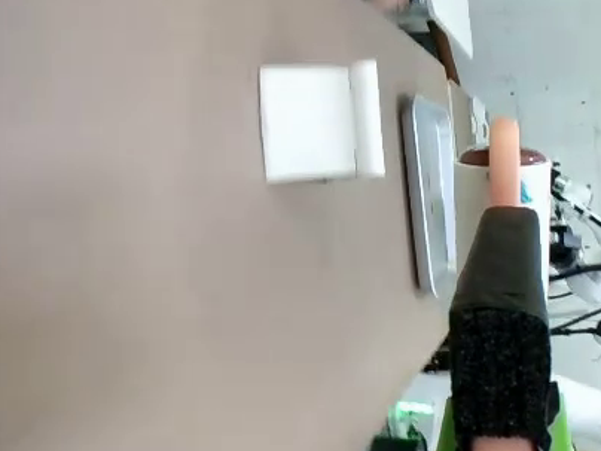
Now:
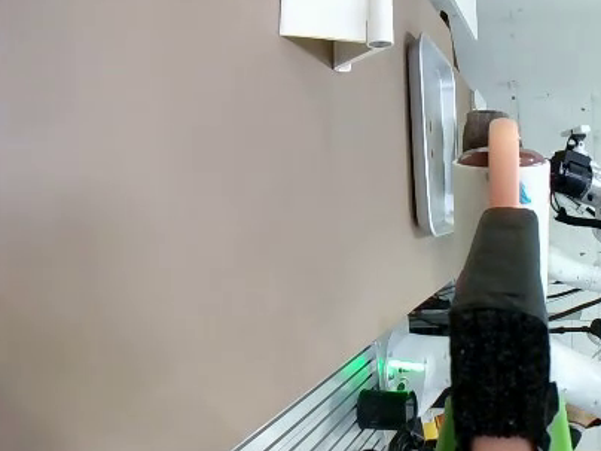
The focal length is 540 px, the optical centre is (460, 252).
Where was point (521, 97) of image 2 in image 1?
[520, 92]
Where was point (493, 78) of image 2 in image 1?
[490, 72]
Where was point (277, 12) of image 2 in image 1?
[261, 154]
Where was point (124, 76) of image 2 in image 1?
[119, 316]
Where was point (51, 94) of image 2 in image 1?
[58, 374]
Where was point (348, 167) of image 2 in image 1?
[348, 273]
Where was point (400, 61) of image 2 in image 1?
[394, 129]
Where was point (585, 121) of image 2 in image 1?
[585, 114]
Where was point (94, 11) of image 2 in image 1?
[74, 267]
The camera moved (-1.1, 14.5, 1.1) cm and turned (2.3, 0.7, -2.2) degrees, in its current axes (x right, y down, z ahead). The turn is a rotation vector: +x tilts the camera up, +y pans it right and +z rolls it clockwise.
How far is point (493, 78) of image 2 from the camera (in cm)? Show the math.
Same point in image 1: (490, 72)
Lens distortion: too large to triangulate
Depth by eye ≈ 396.6 cm
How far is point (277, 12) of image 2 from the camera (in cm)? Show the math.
Same point in image 1: (261, 154)
Lens distortion: too large to triangulate
Depth by eye ≈ 44.3 cm
